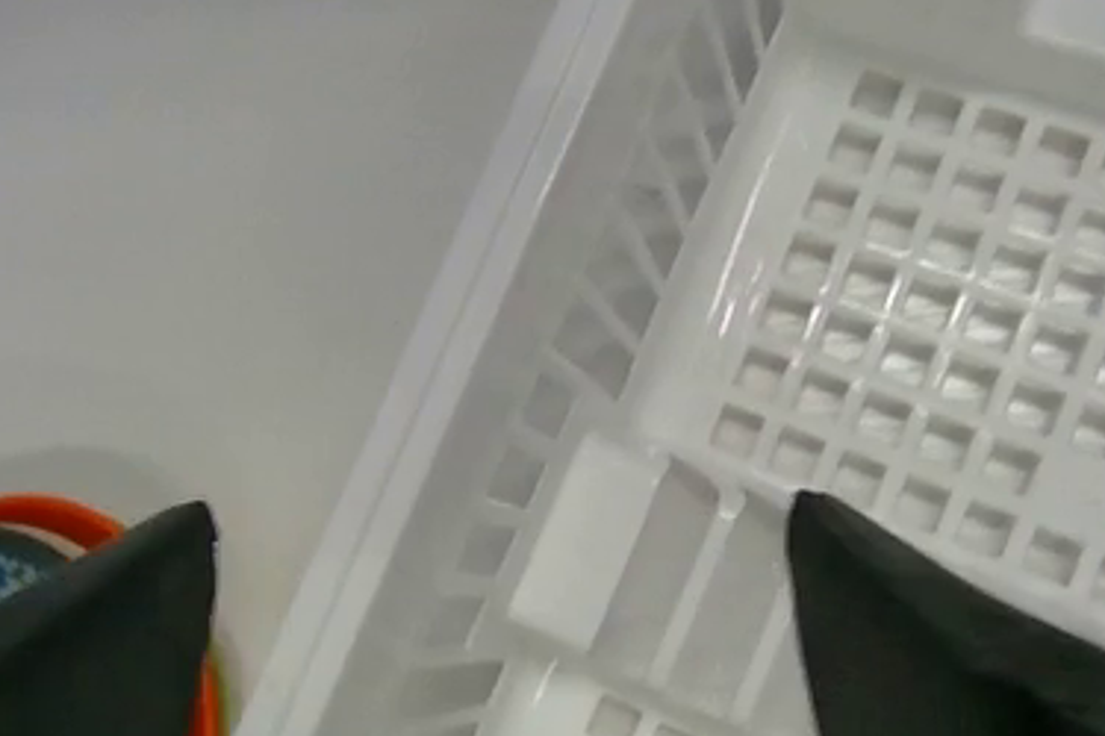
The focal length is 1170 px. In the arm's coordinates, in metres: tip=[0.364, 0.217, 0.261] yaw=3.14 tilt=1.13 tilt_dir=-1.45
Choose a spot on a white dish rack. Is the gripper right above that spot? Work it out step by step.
White dish rack: at (985, 169)
Going straight down, the gripper lands at: (721, 606)
Offset right in the image ≈ 0.090 m
Offset up in the image ≈ 0.131 m
Image right, in the arm's axes = (cos(yaw), sin(yaw)) = (cos(3.14), sin(3.14)) = (-1.000, 0.002)
Image up, in the arm's axes = (-sin(yaw), cos(yaw)) = (-0.002, -1.000)
Move = offset right × image right + offset up × image up = 0.090 × (-1.000, 0.002) + 0.131 × (-0.002, -1.000) = (-0.090, -0.131) m
Target = tip + move = (0.364, 0.217) + (-0.090, -0.131) = (0.274, 0.086) m
Distance to move = √((-0.090)² + (-0.131)²) = 0.159 m
Lined up (within 0.02 m)? 0.159 ≥ 0.02, so no
